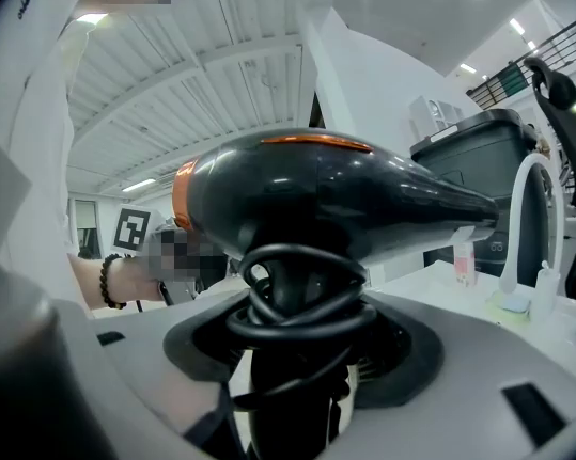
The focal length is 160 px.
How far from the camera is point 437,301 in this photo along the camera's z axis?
353 mm

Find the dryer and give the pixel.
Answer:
(321,202)

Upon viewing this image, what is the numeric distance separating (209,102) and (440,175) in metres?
2.847

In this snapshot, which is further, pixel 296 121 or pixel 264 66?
pixel 296 121

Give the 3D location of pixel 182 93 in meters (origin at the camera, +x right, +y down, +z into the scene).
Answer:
(-1.454, -1.766, 1.510)

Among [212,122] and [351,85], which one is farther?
[212,122]

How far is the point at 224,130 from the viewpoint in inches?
108.09

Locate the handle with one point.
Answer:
(296, 289)

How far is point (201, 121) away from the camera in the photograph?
7.405 ft

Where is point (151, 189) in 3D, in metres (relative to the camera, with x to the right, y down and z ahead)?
(-4.420, -1.197, 4.278)

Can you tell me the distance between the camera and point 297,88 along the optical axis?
1.635m

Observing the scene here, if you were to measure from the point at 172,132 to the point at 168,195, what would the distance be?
2.927 meters

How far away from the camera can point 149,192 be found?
4380 millimetres

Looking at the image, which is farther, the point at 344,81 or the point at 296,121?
the point at 296,121

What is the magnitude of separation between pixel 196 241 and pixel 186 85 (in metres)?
2.480

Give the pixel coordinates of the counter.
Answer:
[469, 291]

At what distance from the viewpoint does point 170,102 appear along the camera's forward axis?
159.9cm

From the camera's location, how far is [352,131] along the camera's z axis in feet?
2.132

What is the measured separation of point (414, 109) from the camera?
132.7 cm

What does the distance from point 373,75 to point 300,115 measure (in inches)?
77.28
